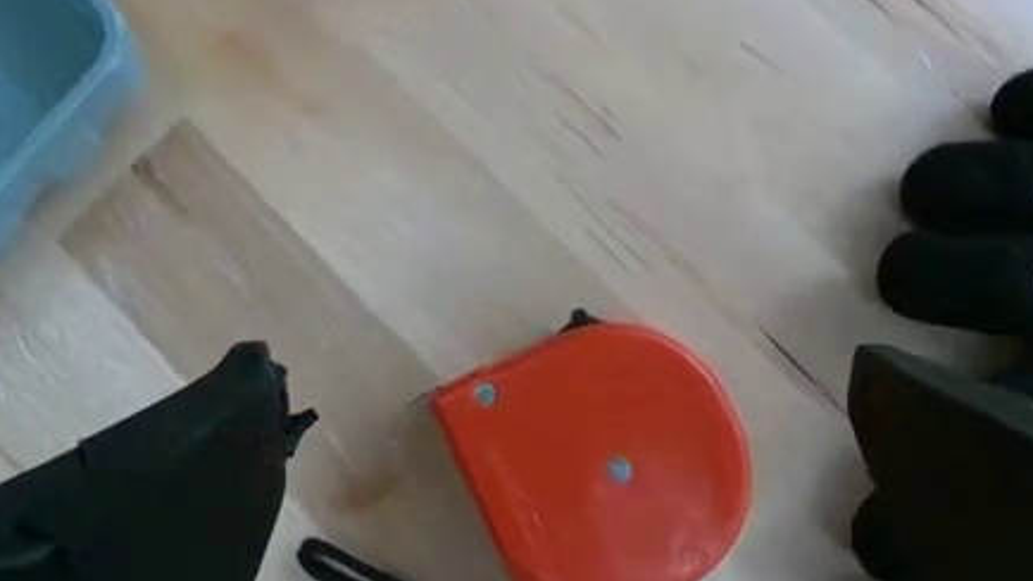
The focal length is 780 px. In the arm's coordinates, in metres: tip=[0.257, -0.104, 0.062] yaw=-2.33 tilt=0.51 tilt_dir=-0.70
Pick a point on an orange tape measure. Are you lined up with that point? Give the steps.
Orange tape measure: pixel (598, 470)
Going straight down, the gripper lands at: (568, 379)
Offset right in the image: about 0.006 m
Offset up in the image: about -0.019 m
Image right, in the arm's axes = (cos(yaw), sin(yaw)) = (cos(-2.33), sin(-2.33)) = (-0.688, -0.725)
Image up, in the arm's axes = (-sin(yaw), cos(yaw)) = (0.725, -0.688)
Move = offset right * image right + offset up * image up = 0.006 * (-0.688, -0.725) + (-0.019) * (0.725, -0.688) = (-0.018, 0.009) m
New position = tip + move = (0.257, -0.104) + (-0.018, 0.009) = (0.239, -0.095) m
Length of the move = sqrt((-0.018)^2 + 0.009^2) = 0.02012 m
Lined up (within 0.02 m)? 0.02012 >= 0.02, so no
